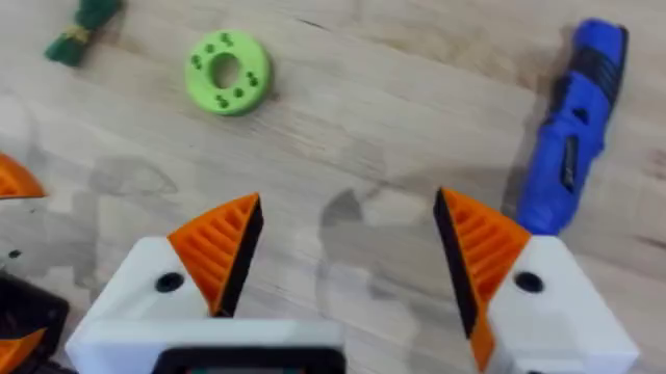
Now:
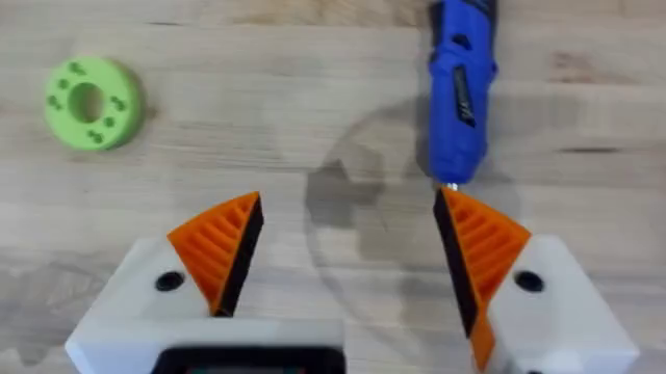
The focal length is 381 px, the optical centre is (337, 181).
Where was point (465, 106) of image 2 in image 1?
[569, 172]
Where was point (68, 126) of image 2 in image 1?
[200, 85]
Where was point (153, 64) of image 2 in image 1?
[289, 55]
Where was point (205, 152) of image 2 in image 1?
[310, 143]
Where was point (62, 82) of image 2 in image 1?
[210, 47]
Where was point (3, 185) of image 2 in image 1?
[120, 119]
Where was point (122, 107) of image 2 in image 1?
[254, 83]
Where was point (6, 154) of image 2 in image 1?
[133, 93]
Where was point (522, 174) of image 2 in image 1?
[596, 250]
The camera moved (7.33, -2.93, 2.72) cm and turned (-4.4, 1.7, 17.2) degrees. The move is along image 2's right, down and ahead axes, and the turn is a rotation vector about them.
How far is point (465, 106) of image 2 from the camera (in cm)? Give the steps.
Match in image 1: (569, 172)
Lens distortion: small
Without the rotation = (569, 172) rotated by (4.4, -1.7, -17.2) degrees = (539, 77)
Parallax in x = 539 − 465 = 74 px
Pixels from centre = 539 − 337 = 202 px
Depth = (focal length × move right − pixels from centre × move ahead) ÷ parallax = (381 × 7.33 − 202 × 2.72) ÷ 74 = (2792.73 − 549.44) ÷ 74 = 2243.29 ÷ 74 = 30.3 cm
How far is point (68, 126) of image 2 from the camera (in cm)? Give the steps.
Match in image 1: (200, 85)
Lens distortion: small
Without the rotation = (200, 85) rotated by (4.4, -1.7, -17.2) degrees = (157, 101)
Parallax in x = 157 − 68 = 89 px
Pixels from centre = 157 − 337 = -180 px
Depth = (focal length × move right − pixels from centre × move ahead) ÷ parallax = (381 × 7.33 − (-180) × 2.72) ÷ 89 = (2792.73 − (-489.6)) ÷ 89 = 3282.33 ÷ 89 = 36.9 cm
